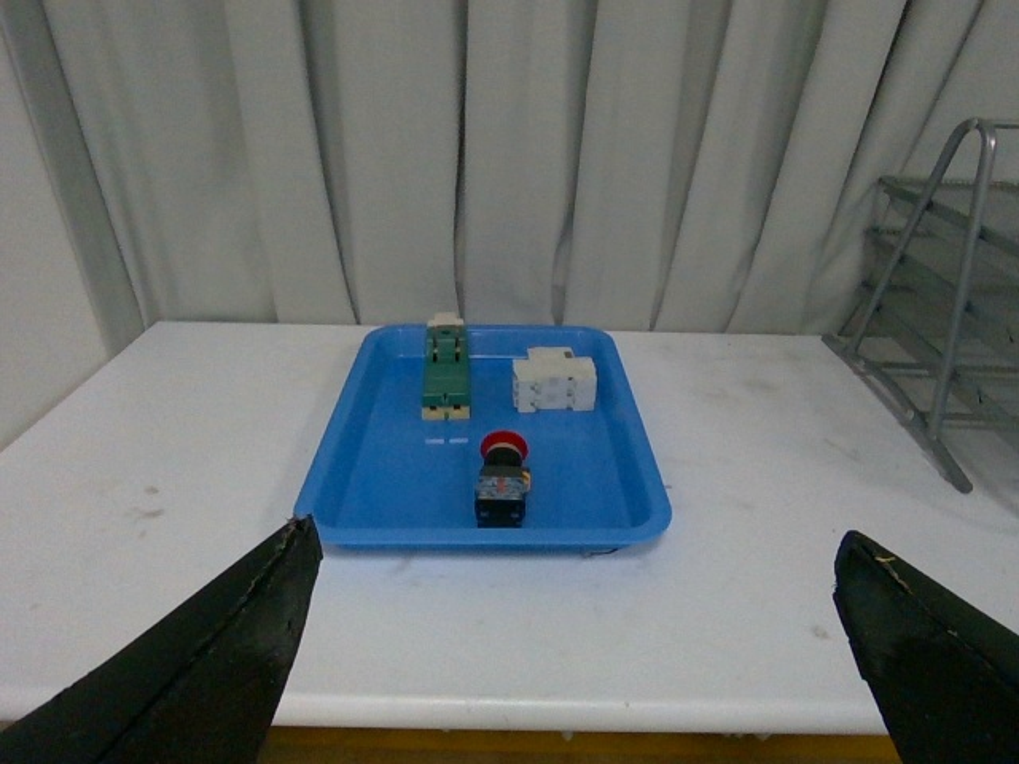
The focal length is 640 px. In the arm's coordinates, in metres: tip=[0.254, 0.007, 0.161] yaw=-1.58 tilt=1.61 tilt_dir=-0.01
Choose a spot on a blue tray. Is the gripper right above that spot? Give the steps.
Blue tray: pixel (384, 479)
Where the gripper would land: below the picture
Error right in the picture ≈ -0.104 m
Error up in the picture ≈ 0.342 m
Picture right, in the arm's axes = (cos(yaw), sin(yaw)) = (cos(-1.58), sin(-1.58)) = (-0.009, -1.000)
Picture up, in the arm's axes = (-sin(yaw), cos(yaw)) = (1.000, -0.009)
Move = error right × picture right + error up × picture up = -0.104 × (-0.009, -1.000) + 0.342 × (1.000, -0.009) = (0.343, 0.101) m
Goal = tip + move = (0.254, 0.007) + (0.343, 0.101) = (0.597, 0.108) m
Distance to move = √(0.343² + 0.101²) = 0.358 m
Lined up (within 0.02 m)? 0.358 ≥ 0.02, so no
